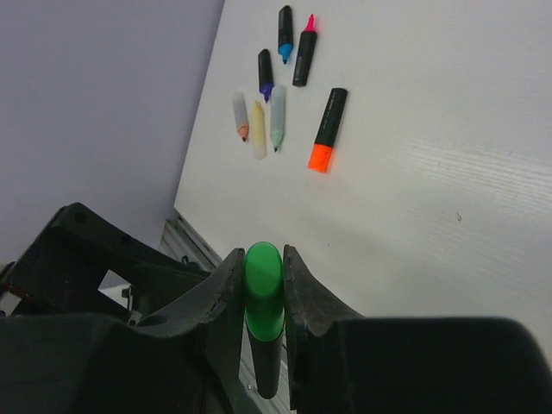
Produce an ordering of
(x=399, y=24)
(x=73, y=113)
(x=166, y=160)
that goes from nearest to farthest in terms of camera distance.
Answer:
(x=399, y=24) → (x=73, y=113) → (x=166, y=160)

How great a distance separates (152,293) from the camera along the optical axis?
247mm

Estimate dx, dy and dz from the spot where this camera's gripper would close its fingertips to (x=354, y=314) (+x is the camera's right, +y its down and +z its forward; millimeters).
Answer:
(23, 5, -71)

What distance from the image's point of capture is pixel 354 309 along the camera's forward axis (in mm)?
371

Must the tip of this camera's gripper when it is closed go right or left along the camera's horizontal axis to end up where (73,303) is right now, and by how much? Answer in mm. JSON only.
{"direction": "left", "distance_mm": 125}

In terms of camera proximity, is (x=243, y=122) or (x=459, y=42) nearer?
(x=459, y=42)

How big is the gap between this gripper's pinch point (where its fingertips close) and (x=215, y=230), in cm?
50.8

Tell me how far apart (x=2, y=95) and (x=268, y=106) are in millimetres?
474

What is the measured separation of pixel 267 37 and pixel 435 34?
12.41 inches

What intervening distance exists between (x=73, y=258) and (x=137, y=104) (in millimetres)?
579

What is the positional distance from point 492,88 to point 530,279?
0.516ft

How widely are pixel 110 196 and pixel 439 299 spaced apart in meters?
0.695

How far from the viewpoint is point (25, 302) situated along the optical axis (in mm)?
202

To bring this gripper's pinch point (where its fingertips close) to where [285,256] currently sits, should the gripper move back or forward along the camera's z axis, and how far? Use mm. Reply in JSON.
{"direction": "back", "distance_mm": 23}

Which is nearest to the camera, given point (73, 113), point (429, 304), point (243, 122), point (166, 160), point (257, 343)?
point (257, 343)

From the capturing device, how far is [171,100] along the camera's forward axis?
0.752 metres

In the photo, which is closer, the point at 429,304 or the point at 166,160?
the point at 429,304

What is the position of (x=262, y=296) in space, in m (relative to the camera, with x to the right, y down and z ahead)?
(-0.005, 0.032, 0.125)

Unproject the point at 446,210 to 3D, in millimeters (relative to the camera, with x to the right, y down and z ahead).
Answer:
(151, 1, 303)

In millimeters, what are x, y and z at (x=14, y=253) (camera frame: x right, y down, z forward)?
(-538, 89, 689)

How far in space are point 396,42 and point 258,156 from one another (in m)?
0.263

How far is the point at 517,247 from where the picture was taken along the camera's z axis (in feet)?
0.842

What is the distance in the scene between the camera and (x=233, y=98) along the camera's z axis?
0.631 m

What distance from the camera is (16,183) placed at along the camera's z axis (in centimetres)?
64.9

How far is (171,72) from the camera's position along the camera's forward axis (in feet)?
2.402

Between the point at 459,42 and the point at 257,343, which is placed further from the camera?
the point at 459,42

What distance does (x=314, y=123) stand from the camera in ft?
1.495
